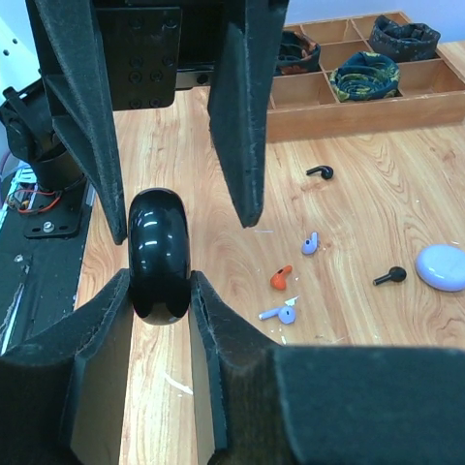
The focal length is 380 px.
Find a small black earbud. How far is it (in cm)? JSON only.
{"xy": [326, 170], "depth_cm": 47.3}
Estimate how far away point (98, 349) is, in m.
0.076
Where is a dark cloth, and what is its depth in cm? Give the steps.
Location: (410, 43)
Opposite edges: (371, 35), (435, 47)
Size in the image = √((435 - 371)² + (47 - 35)²) = 65 px
Actual size ≈ 9.0 cm
Distance = focal length × actual size / size in the image = 380 × 9.0 / 65 = 52.6 cm
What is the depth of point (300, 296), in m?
0.378
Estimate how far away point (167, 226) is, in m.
0.122
